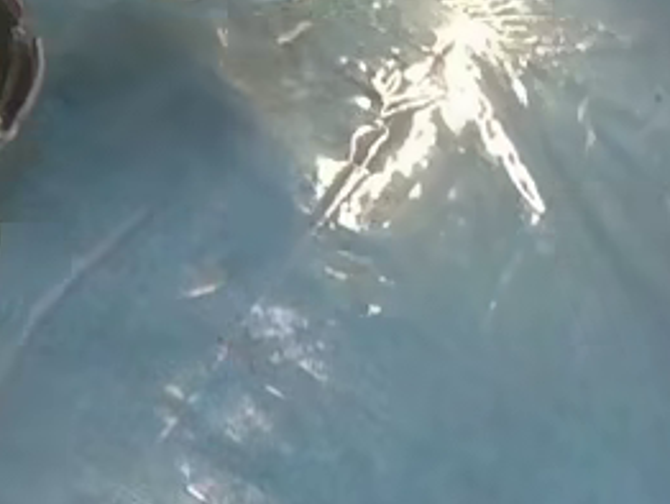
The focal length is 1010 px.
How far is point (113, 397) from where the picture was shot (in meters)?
0.188

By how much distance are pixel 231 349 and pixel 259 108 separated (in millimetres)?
91

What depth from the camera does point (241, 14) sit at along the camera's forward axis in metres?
0.310

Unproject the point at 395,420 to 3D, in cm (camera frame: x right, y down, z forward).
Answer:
(1.2, 3.5, 21.6)

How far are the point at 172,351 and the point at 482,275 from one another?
3.76 inches

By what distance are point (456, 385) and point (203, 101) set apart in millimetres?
100

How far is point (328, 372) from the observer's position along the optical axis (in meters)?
0.218

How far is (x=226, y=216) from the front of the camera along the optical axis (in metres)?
0.238

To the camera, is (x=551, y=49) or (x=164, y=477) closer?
(x=164, y=477)

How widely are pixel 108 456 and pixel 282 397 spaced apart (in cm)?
4.1

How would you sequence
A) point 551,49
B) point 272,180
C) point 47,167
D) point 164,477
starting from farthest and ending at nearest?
point 551,49 → point 272,180 → point 47,167 → point 164,477

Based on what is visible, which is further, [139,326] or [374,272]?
[374,272]

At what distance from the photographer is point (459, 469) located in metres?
0.214

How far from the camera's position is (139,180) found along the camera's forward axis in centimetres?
23.3

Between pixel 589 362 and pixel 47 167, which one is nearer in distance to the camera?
pixel 47 167

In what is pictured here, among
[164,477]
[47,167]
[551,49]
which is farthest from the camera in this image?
[551,49]

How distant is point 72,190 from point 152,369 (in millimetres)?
50

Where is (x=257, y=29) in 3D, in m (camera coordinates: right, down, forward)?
(-0.024, -0.069, 0.308)

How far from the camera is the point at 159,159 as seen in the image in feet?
0.794

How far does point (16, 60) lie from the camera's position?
7.57 inches

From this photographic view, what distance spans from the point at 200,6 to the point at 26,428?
168mm

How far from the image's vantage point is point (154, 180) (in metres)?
0.236

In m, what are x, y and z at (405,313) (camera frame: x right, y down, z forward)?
(0.016, 0.014, 0.243)
